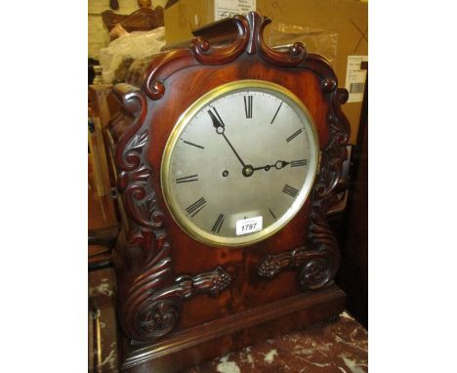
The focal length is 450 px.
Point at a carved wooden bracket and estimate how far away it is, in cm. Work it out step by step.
Position in the image: (149, 236)
Endpoints: (124, 84), (165, 334)
Apparent size = √((165 - 124)² + (334 - 84)²) = 253 px
Actual size ≈ 28.6 cm
Distance = focal length × actual size / apparent size = 450 × 28.6 / 253 = 50.9 cm
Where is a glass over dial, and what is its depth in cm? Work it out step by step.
Position in the image: (239, 162)
Endpoints: (192, 236), (286, 90)
Apparent size = √((286 - 192)² + (236 - 90)²) = 174 px
Actual size ≈ 20.1 cm
Distance = focal length × actual size / apparent size = 450 × 20.1 / 174 = 52.0 cm
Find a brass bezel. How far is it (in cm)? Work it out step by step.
Position in the image: (176, 136)
Endpoints: (197, 239), (277, 85)
Apparent size = √((277 - 197)² + (239 - 85)²) = 174 px
Actual size ≈ 19.7 cm
Distance = focal length × actual size / apparent size = 450 × 19.7 / 174 = 50.9 cm
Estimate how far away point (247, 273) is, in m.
0.567
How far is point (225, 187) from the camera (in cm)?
52.4
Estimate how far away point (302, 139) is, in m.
0.553
